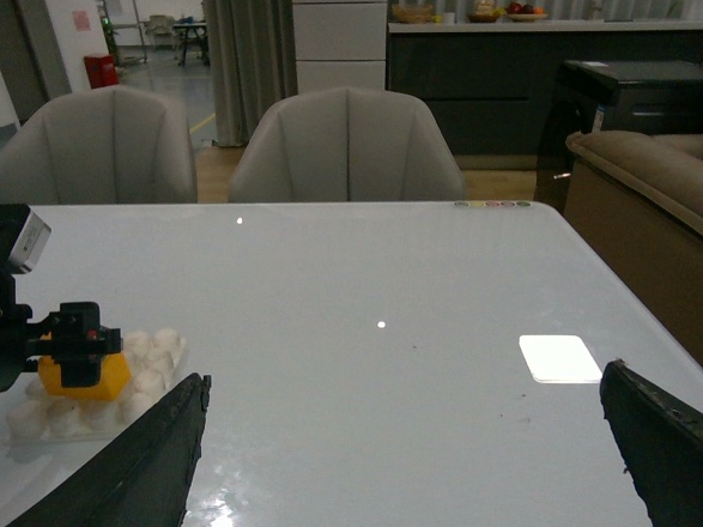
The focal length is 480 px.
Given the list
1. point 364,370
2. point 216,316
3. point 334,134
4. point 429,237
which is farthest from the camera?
point 334,134

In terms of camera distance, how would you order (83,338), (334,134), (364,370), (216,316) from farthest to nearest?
(334,134)
(216,316)
(364,370)
(83,338)

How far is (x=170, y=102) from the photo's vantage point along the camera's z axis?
1063 mm

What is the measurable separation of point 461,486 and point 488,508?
25 millimetres

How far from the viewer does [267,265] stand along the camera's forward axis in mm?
696

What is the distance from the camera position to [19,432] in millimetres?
389

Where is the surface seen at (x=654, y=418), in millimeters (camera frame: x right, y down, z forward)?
(53, 27, 82)

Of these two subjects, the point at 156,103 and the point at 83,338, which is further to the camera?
the point at 156,103

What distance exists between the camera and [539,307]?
0.596 metres

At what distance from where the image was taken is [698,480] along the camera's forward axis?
0.243 feet

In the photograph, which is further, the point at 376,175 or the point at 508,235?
the point at 376,175

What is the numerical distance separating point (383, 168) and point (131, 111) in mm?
578

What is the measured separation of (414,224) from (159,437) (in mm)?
761

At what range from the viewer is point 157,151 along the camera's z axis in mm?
1019

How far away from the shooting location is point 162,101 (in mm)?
1058

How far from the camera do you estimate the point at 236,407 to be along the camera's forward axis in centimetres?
44.3

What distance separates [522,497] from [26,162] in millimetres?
1190

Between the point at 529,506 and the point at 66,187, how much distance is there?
3.780ft

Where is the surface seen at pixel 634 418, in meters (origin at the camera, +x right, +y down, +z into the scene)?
(0.053, 0.029, 0.088)

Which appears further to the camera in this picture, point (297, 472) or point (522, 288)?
point (522, 288)

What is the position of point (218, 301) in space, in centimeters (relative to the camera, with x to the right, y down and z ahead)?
(-17.1, 4.9, 61.0)

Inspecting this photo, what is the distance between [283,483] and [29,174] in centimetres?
104.2

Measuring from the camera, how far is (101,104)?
107.7 cm
